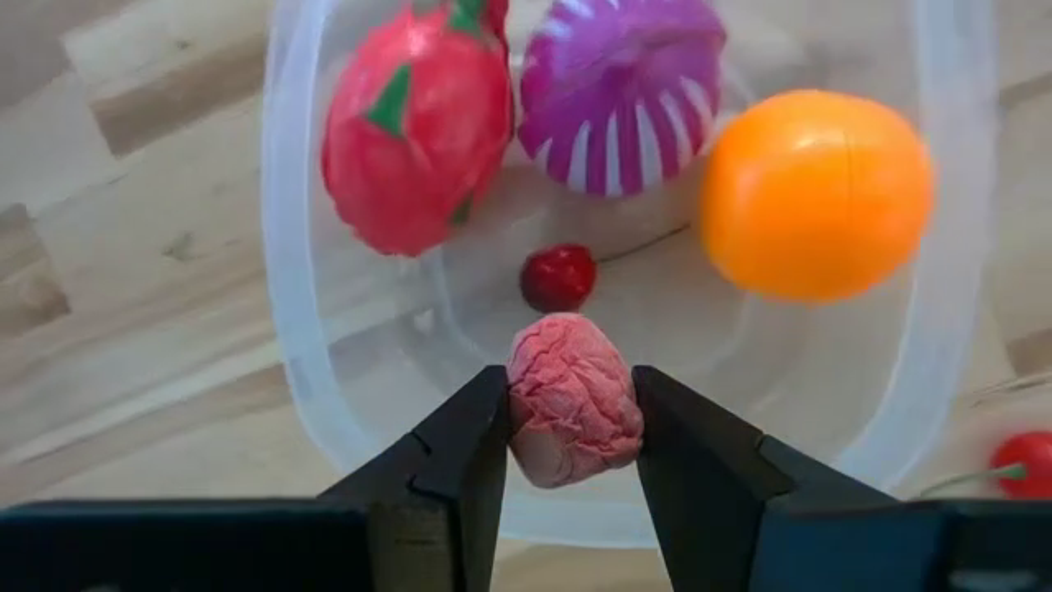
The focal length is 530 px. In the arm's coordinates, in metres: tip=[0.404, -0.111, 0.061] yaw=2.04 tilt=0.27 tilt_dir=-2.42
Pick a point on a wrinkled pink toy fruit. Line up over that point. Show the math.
Wrinkled pink toy fruit: at (576, 410)
Where the gripper would land: (579, 393)
Gap right in the picture ≈ 0.000 m
Gap up in the picture ≈ 0.001 m
Picture right, in the arm's axes = (cos(yaw), sin(yaw)) = (cos(2.04), sin(2.04)) = (-0.452, 0.892)
Picture up, in the arm's axes = (-sin(yaw), cos(yaw)) = (-0.892, -0.452)
Move = gap right · picture right + gap up · picture up = 0.000 · (-0.452, 0.892) + 0.001 · (-0.892, -0.452) = (-0.001, 0.000) m
Goal = tip + move = (0.404, -0.111) + (-0.001, 0.000) = (0.403, -0.111) m
Distance to move = √((-0.001)² + 0.000²) = 0.001 m
Already lined up (within 0.02 m)? 0.001 < 0.02, so yes
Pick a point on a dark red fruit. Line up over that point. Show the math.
Dark red fruit: at (556, 277)
Where the gripper would land: (579, 393)
Gap right in the picture ≈ -0.006 m
Gap up in the picture ≈ 0.022 m
Picture right, in the arm's axes = (cos(yaw), sin(yaw)) = (cos(2.04), sin(2.04)) = (-0.452, 0.892)
Picture up, in the arm's axes = (-sin(yaw), cos(yaw)) = (-0.892, -0.452)
Move = gap right · picture right + gap up · picture up = -0.006 · (-0.452, 0.892) + 0.022 · (-0.892, -0.452) = (-0.017, -0.015) m
Goal = tip + move = (0.404, -0.111) + (-0.017, -0.015) = (0.387, -0.126) m
Distance to move = √((-0.017)² + (-0.015)²) = 0.023 m
Already lined up (within 0.02 m)? 0.023 ≥ 0.02, so no
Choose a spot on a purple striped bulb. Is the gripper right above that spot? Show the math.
Purple striped bulb: at (622, 55)
Where the gripper would land: (579, 393)
Gap right in the picture ≈ 0.009 m
Gap up in the picture ≈ 0.072 m
Picture right, in the arm's axes = (cos(yaw), sin(yaw)) = (cos(2.04), sin(2.04)) = (-0.452, 0.892)
Picture up, in the arm's axes = (-sin(yaw), cos(yaw)) = (-0.892, -0.452)
Move = gap right · picture right + gap up · picture up = 0.009 · (-0.452, 0.892) + 0.072 · (-0.892, -0.452) = (-0.068, -0.025) m
Goal = tip + move = (0.404, -0.111) + (-0.068, -0.025) = (0.336, -0.136) m
Distance to move = √((-0.068)² + (-0.025)²) = 0.072 m
Lined up (within 0.02 m)? 0.072 ≥ 0.02, so no
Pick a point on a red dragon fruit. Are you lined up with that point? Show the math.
Red dragon fruit: at (418, 125)
Where the gripper would land: (579, 393)
Gap right in the picture ≈ -0.037 m
Gap up in the picture ≈ 0.058 m
Picture right, in the arm's axes = (cos(yaw), sin(yaw)) = (cos(2.04), sin(2.04)) = (-0.452, 0.892)
Picture up, in the arm's axes = (-sin(yaw), cos(yaw)) = (-0.892, -0.452)
Move = gap right · picture right + gap up · picture up = -0.037 · (-0.452, 0.892) + 0.058 · (-0.892, -0.452) = (-0.035, -0.059) m
Goal = tip + move = (0.404, -0.111) + (-0.035, -0.059) = (0.369, -0.170) m
Distance to move = √((-0.035)² + (-0.059)²) = 0.069 m
Lined up (within 0.02 m)? 0.069 ≥ 0.02, so no
